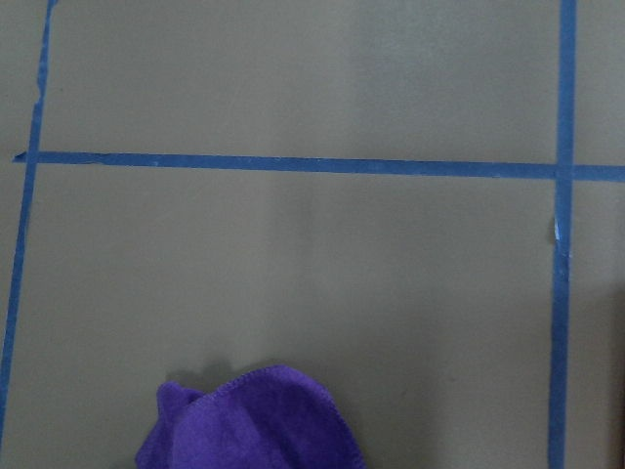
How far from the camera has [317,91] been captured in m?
0.328

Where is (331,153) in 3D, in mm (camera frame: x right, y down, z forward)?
(13, -57, 323)

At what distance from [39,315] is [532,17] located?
16.72 inches

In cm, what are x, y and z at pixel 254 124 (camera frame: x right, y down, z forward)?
(-4.4, -8.1, 33.6)

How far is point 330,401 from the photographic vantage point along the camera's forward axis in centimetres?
30.0

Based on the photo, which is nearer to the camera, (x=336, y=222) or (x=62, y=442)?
(x=336, y=222)

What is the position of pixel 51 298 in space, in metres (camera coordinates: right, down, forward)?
(-0.208, 0.052, 0.357)

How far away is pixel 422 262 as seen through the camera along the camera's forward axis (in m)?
0.304

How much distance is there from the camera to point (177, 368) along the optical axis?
33.3cm

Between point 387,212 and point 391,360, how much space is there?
0.100 m

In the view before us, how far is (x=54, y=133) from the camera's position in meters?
0.368

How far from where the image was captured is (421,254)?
1.001 ft

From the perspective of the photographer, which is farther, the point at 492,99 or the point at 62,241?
the point at 62,241

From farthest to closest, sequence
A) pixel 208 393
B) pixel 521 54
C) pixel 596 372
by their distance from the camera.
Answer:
pixel 208 393 > pixel 521 54 > pixel 596 372

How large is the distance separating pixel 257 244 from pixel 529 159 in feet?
0.636

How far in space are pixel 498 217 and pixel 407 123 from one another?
8.8 cm

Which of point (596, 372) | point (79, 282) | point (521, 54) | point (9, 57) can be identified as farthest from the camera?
point (9, 57)

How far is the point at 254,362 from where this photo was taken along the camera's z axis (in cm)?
32.2

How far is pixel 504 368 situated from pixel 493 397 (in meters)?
0.019

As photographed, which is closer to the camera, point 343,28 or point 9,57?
point 343,28

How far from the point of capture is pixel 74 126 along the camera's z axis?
1.198ft

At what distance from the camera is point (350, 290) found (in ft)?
1.025

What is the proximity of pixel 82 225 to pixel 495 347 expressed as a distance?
317 millimetres
